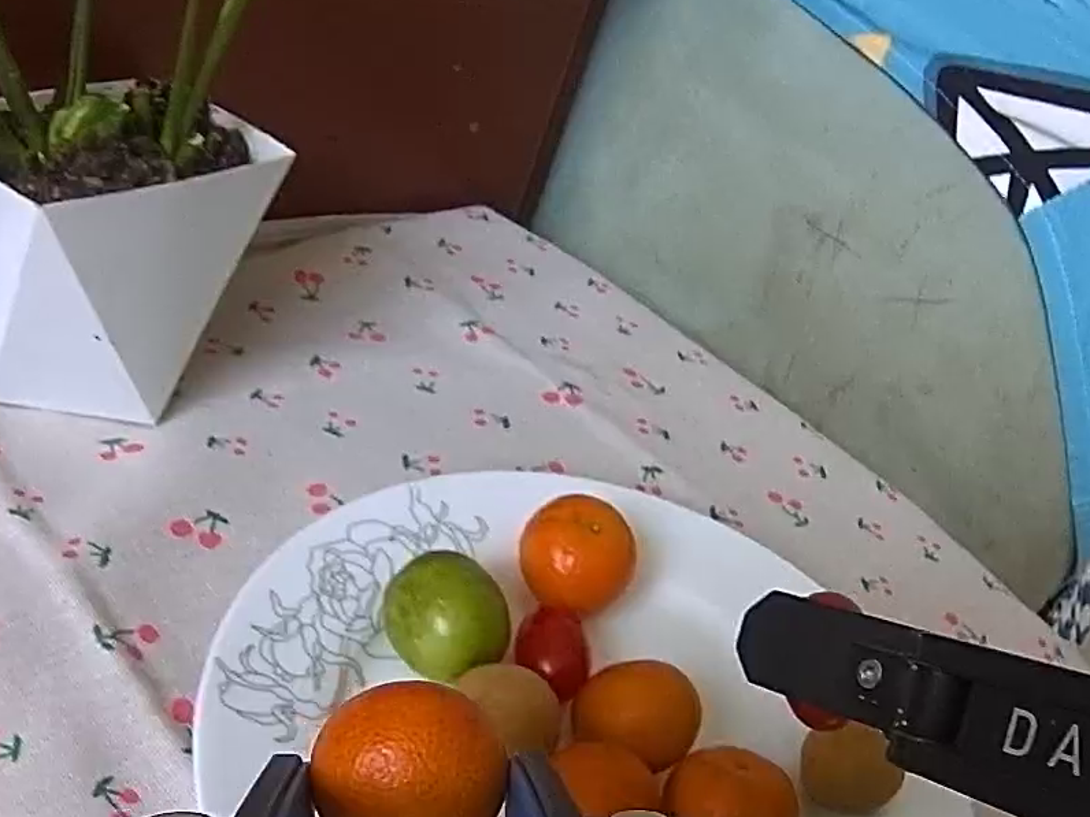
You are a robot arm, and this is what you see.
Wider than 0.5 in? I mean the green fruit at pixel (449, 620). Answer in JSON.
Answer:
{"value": true}
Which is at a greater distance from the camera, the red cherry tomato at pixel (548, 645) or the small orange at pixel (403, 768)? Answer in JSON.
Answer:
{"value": "red cherry tomato"}
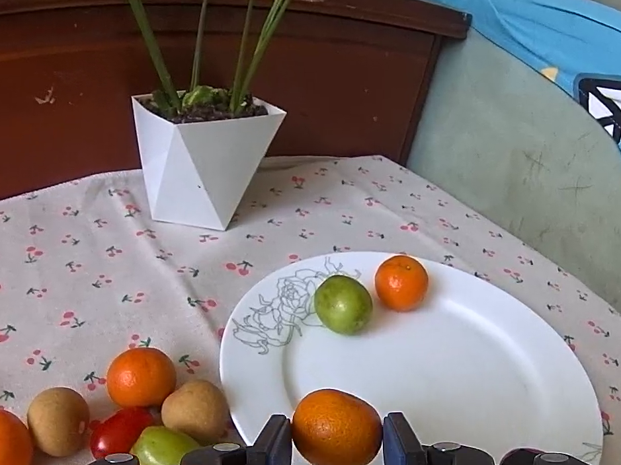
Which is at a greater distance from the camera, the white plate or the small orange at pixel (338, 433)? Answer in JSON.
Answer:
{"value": "white plate"}
